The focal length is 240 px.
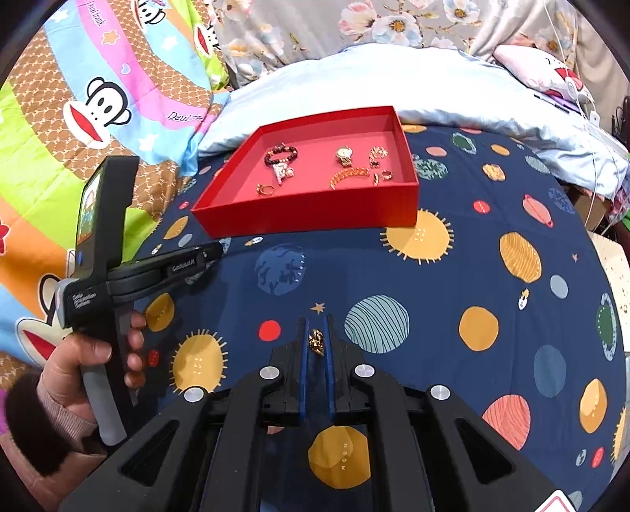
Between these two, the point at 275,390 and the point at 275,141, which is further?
the point at 275,141

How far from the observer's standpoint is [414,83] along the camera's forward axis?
44.7 centimetres

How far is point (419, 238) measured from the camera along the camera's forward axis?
0.21 metres

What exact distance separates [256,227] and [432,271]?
0.18 metres

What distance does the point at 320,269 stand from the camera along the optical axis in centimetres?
22.1

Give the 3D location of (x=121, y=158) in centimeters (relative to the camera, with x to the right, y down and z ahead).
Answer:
(-13.6, -7.4, 11.8)

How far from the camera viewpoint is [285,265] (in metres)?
0.23

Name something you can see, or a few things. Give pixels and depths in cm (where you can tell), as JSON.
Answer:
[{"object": "tray", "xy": [315, 208], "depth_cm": 22.3}, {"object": "gold chain", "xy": [317, 342]}, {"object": "cartoon monkey quilt", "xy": [98, 110]}]

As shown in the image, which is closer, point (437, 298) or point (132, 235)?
point (437, 298)

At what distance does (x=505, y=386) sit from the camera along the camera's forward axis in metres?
0.12

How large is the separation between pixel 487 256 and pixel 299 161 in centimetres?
29.4

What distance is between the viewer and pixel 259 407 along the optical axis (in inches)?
2.39

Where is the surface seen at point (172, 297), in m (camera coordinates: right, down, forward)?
(-0.168, 0.038, 0.248)

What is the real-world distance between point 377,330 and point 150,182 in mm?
495

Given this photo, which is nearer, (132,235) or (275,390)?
(275,390)

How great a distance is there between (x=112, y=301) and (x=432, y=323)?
8.68 inches

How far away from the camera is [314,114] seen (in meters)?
0.36

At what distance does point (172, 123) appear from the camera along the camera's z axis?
49.1 centimetres
